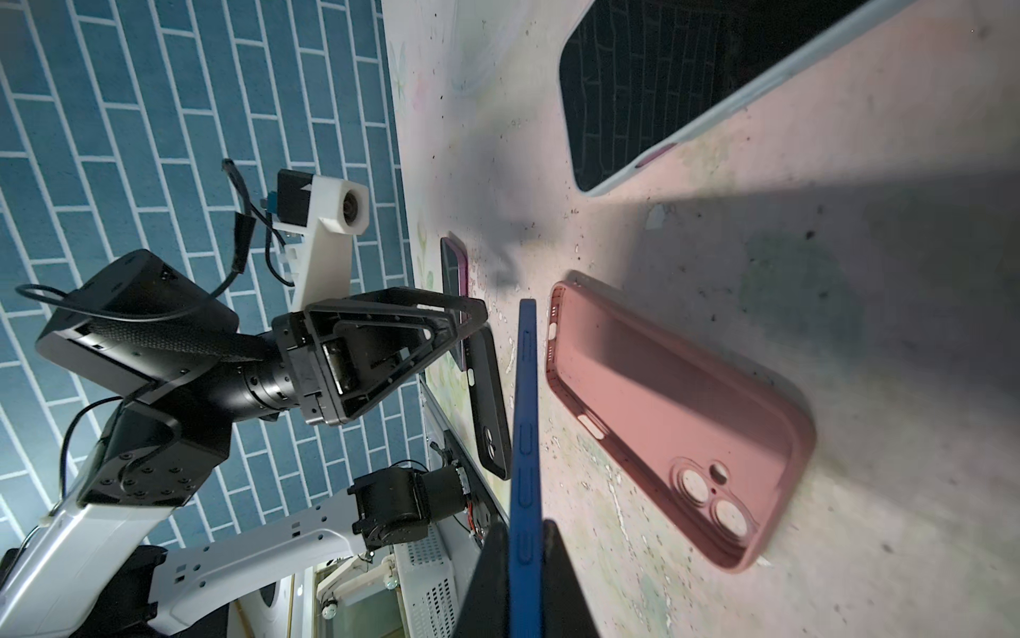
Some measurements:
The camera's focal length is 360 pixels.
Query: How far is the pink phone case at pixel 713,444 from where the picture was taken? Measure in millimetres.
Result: Around 151 millimetres.
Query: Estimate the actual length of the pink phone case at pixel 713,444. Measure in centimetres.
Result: Probably 15.3 centimetres.
